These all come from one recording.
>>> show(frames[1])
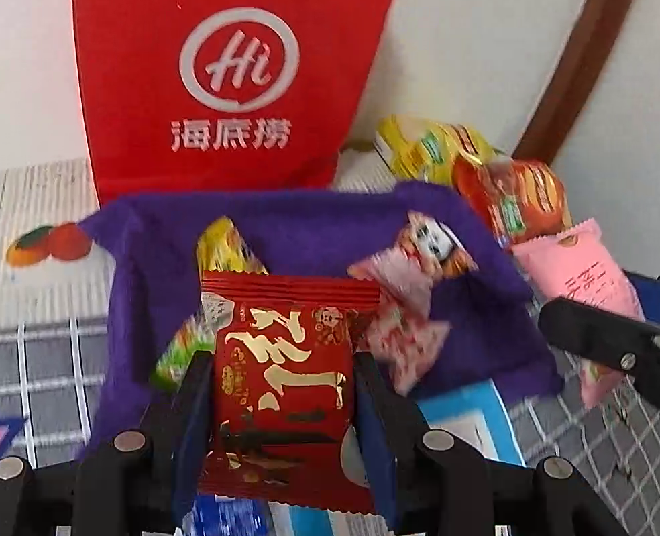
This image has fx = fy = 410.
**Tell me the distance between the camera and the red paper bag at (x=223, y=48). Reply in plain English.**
Approximately 24.2 cm.

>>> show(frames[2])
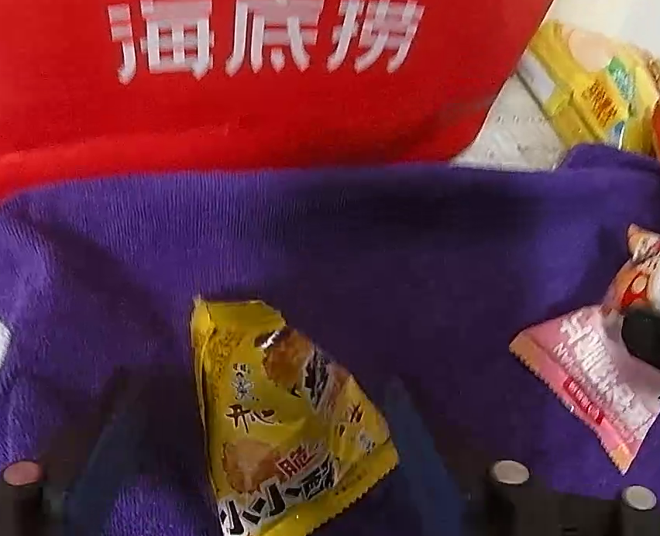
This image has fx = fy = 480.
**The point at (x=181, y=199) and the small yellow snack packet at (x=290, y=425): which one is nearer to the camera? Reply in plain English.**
The small yellow snack packet at (x=290, y=425), it seems.

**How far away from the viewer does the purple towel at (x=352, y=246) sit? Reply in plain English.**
I'd say 18.6 cm.

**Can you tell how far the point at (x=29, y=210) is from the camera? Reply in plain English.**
Its depth is about 13.7 cm.

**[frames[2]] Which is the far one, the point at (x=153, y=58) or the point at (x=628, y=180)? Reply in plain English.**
The point at (x=628, y=180) lies farther out.

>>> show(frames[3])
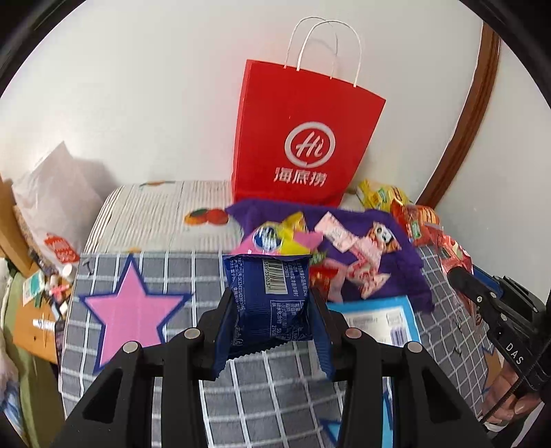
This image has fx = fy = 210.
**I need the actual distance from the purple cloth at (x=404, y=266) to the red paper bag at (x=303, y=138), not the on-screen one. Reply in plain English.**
Looks like 31.5 cm.

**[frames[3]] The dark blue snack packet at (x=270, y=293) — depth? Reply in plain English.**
The camera is 11.0 cm from the dark blue snack packet at (x=270, y=293).

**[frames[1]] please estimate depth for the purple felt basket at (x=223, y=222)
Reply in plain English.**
Close to 27.1 cm.

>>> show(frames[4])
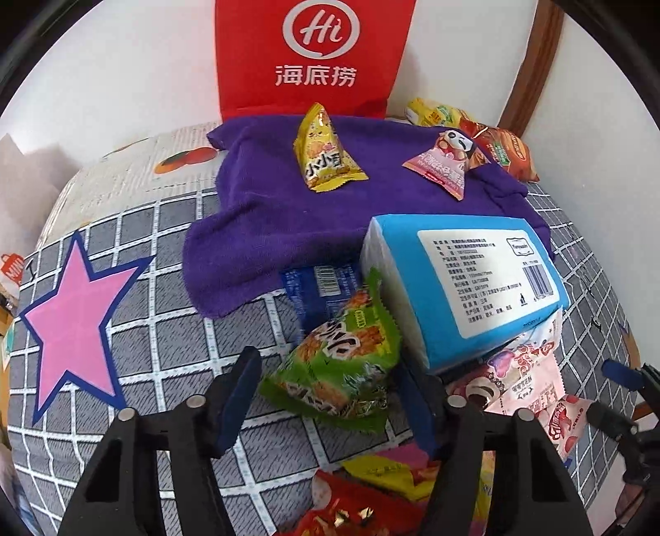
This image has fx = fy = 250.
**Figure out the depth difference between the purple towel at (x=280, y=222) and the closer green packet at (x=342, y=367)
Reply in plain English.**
That's about 5.9 cm.

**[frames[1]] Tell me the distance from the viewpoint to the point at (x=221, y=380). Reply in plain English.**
Estimated at 10.4 cm.

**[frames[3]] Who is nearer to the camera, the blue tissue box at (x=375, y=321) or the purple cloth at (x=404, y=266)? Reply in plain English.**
The blue tissue box sits closer.

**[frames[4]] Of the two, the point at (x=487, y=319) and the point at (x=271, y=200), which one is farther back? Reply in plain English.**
the point at (x=271, y=200)

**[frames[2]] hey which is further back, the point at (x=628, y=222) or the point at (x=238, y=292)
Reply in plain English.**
The more distant is the point at (x=628, y=222).

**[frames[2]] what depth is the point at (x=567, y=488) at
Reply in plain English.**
16.5 cm or so.

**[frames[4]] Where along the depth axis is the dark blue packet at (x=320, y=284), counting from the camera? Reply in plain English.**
Close to 15.5 cm.

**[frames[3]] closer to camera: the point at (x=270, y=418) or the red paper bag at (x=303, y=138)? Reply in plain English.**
The nearer one is the point at (x=270, y=418).

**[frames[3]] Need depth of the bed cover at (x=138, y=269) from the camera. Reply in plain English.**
Maybe 27.5 cm.

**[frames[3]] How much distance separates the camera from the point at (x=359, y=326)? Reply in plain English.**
The depth is 22.6 cm.

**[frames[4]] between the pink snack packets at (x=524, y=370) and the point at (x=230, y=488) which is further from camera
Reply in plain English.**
The pink snack packets at (x=524, y=370).

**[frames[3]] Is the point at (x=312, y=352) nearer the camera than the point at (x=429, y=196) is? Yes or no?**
Yes

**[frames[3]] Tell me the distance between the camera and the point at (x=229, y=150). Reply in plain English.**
The camera is 41.8 cm from the point at (x=229, y=150).

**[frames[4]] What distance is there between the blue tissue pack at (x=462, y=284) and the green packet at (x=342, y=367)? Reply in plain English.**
About 7.4 cm, straight-line.

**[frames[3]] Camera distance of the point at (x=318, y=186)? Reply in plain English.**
It's about 38.3 cm away.

